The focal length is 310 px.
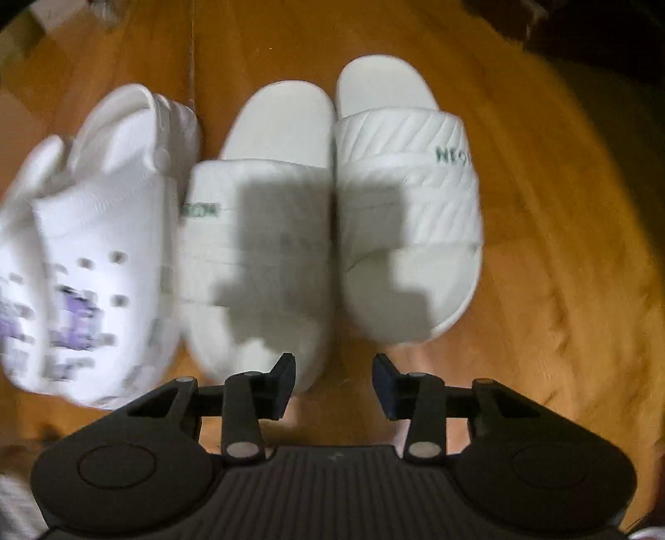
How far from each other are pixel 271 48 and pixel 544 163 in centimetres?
29.3

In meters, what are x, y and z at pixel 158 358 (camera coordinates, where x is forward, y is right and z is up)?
(0.169, -0.110, -0.045)

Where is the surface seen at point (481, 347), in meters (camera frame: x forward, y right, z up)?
(0.188, 0.099, -0.041)

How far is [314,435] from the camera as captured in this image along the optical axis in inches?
6.98

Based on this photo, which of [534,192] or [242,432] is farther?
[534,192]

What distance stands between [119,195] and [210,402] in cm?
13.9

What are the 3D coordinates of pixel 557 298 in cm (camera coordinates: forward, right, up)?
(19.4, 17.4, -1.0)

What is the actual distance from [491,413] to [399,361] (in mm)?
122

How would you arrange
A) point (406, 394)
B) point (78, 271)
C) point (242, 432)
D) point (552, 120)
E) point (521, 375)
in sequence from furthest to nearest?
point (552, 120) → point (521, 375) → point (78, 271) → point (406, 394) → point (242, 432)

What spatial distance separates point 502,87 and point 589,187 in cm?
13.6

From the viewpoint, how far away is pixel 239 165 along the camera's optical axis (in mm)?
148

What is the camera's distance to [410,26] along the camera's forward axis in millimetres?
260

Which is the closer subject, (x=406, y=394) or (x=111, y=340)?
(x=406, y=394)

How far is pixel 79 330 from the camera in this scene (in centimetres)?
13.4

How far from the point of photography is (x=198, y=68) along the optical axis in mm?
244

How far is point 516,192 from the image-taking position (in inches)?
8.31

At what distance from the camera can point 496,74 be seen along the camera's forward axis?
0.796 feet

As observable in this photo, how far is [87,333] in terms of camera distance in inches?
5.39

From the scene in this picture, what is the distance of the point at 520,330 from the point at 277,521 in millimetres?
208

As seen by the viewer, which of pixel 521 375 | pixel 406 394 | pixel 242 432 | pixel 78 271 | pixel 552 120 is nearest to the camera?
pixel 242 432

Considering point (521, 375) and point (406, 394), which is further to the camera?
point (521, 375)

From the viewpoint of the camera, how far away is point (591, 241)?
0.20m

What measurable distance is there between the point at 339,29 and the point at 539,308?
34.2 cm
